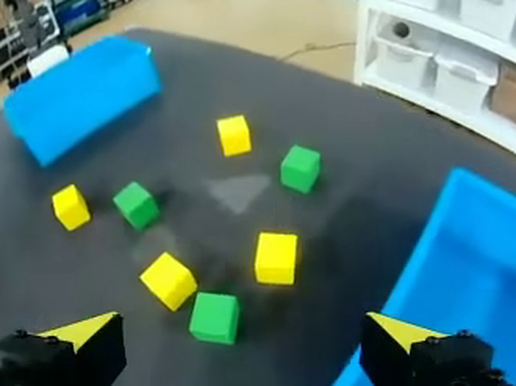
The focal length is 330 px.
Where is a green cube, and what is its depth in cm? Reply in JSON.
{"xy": [215, 316], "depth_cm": 22.5}
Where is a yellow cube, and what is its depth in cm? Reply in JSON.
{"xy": [168, 280], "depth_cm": 24.8}
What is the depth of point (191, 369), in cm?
22.9
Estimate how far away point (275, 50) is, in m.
2.074
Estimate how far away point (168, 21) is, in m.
2.761
